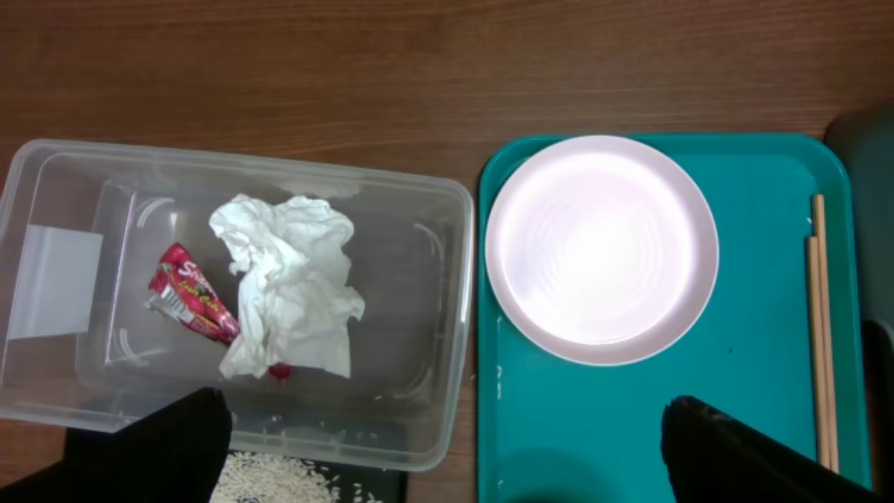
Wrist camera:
> Say the tissue is blown rightward. Does it drift toward the edge or the middle of the image?
the middle
> Cropping away the half of the image without the red wrapper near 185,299, which half would be kept, right or left?
left
> To group a napkin with the red wrapper, which side of the photo, right or left, should it be placed on?
left
> If the photo were mistakenly rotated 180 degrees and then flipped top-to-bottom, which side of centre would the plate near 604,249 be on, right or left?
left
> Is the claim 'the plate near 604,249 is not on the left side of the photo' correct?
yes
